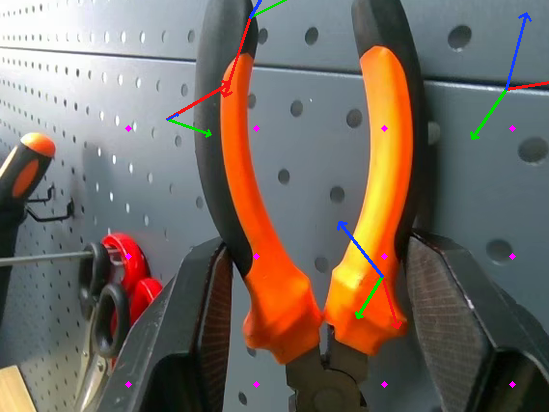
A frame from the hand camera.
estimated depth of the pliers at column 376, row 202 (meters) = 0.09
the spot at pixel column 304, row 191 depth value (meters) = 0.13
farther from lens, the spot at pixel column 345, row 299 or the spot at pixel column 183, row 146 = spot at pixel column 183, row 146
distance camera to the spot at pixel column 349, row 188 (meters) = 0.12
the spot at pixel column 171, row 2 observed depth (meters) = 0.18
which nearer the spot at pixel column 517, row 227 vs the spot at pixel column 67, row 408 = spot at pixel column 517, row 227
